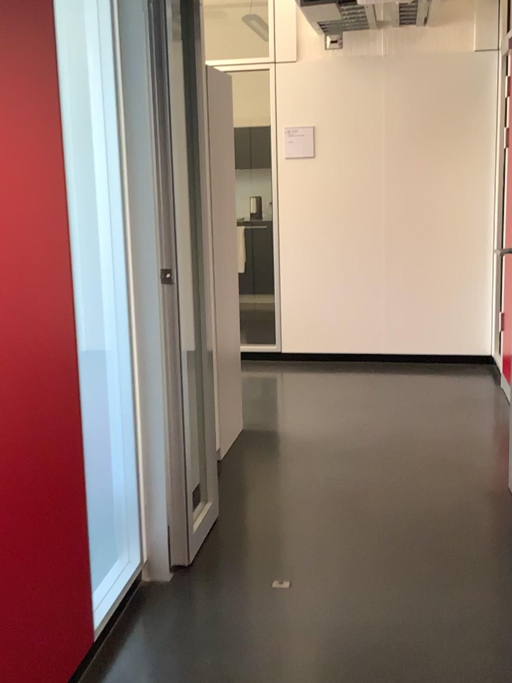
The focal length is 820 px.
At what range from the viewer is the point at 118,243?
8.73 feet

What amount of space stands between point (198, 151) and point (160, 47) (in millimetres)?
616

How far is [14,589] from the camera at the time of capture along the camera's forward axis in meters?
1.94

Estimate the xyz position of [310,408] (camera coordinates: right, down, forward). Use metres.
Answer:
(0.32, 0.40, 4.89)

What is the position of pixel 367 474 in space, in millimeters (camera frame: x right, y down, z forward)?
(518, 613, 3823)

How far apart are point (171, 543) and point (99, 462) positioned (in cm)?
61

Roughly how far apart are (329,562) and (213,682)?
0.78m

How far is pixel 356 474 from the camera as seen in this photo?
3831 millimetres

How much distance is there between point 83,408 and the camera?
239 cm

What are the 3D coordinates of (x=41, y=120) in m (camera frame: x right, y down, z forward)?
(-0.54, -0.55, 2.02)

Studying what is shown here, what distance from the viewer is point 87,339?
8.51 feet

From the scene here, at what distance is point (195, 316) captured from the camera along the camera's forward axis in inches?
125

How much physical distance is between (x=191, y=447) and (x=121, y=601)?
673 mm

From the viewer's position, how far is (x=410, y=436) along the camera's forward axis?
432cm

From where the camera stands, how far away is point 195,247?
10.3 feet

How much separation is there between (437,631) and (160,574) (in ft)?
3.15

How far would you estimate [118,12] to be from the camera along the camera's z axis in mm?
2556
